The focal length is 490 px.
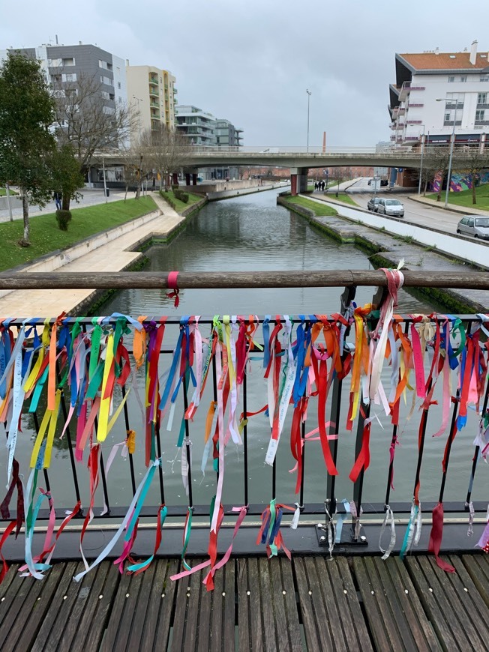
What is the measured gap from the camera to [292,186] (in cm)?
5644

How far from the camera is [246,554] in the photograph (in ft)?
7.82

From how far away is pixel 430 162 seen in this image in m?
46.7

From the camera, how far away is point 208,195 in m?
62.4

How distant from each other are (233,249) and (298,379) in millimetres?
22761

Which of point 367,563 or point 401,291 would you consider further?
point 401,291

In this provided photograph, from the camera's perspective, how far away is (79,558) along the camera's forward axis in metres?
2.38

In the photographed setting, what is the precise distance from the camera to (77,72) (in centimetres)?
5969

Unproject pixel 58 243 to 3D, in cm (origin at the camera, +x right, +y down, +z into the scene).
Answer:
(-667, -295, 1748)

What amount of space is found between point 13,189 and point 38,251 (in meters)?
21.9

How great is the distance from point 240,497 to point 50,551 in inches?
129

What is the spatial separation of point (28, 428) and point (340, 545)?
5.96 metres

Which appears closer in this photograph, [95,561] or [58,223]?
[95,561]

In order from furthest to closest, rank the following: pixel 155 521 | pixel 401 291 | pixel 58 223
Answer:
1. pixel 58 223
2. pixel 401 291
3. pixel 155 521

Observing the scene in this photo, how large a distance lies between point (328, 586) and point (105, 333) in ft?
5.04

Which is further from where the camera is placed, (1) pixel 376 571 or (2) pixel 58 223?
(2) pixel 58 223

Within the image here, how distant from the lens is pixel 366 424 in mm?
2305

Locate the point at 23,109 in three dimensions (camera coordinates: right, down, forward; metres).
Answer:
(-6.63, -6.52, 14.60)

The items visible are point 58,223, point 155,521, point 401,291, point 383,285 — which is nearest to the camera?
point 383,285

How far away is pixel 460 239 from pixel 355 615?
62.2 feet

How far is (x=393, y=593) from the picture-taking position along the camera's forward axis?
2.20 meters

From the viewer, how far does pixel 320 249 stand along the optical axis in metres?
23.3

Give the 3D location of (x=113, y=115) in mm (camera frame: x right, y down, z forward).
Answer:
(-8843, -14215, 32875)
